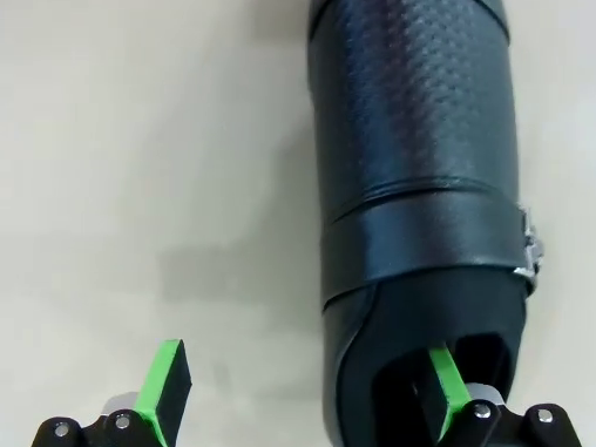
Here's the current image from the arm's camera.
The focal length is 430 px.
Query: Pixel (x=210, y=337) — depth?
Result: 21.4cm.
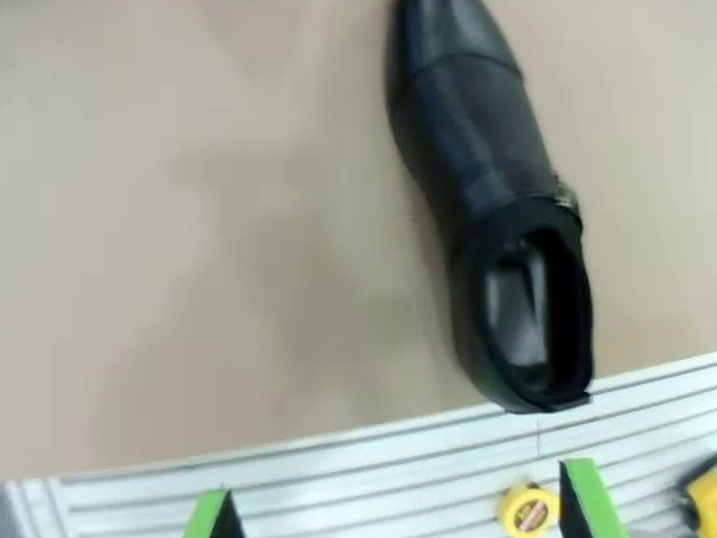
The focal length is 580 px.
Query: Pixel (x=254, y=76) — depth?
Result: 33.5cm.
